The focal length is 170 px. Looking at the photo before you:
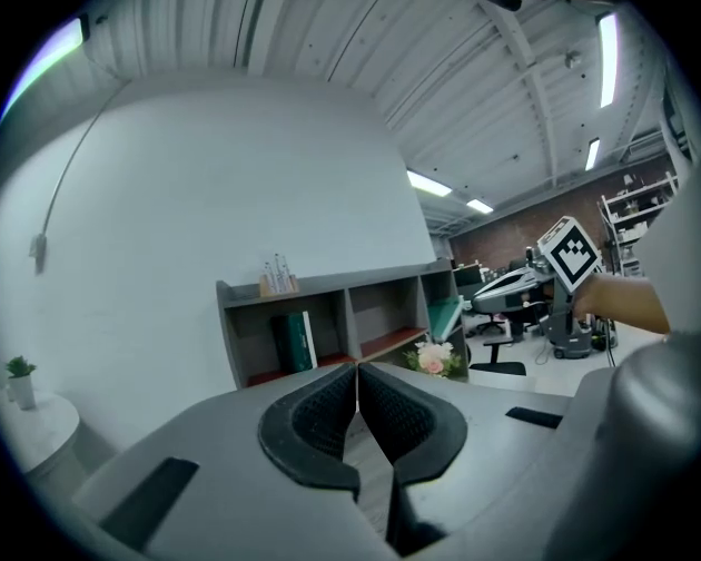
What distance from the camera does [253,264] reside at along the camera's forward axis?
0.49 metres

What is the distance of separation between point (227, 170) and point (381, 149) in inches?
34.21

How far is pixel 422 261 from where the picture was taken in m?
0.85

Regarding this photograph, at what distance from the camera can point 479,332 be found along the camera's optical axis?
2.69 metres

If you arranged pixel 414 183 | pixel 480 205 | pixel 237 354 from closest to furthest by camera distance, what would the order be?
pixel 237 354, pixel 414 183, pixel 480 205

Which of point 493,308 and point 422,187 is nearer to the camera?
point 493,308

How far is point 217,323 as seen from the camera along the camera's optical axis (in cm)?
41.0

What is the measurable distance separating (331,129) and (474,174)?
118.41 inches

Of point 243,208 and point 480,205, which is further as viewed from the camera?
point 480,205

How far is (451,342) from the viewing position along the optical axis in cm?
75.3

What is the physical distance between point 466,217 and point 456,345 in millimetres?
4560

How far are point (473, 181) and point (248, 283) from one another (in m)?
3.91

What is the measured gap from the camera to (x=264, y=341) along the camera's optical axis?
46.3 cm

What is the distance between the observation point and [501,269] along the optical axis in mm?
2033

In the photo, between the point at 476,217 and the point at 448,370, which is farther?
the point at 476,217

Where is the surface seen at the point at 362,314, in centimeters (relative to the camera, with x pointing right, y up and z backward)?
(4.5, -13.0, -63.4)

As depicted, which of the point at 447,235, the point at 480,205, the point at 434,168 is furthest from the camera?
the point at 447,235

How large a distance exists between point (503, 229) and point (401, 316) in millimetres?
5025

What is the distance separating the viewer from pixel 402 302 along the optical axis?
70.8 centimetres

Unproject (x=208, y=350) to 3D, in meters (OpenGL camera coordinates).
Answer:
(-0.413, -0.202, -0.382)

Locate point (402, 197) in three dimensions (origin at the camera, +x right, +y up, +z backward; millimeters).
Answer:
(293, 471, -874)

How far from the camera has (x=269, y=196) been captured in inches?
21.32

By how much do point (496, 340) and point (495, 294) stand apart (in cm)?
143.8
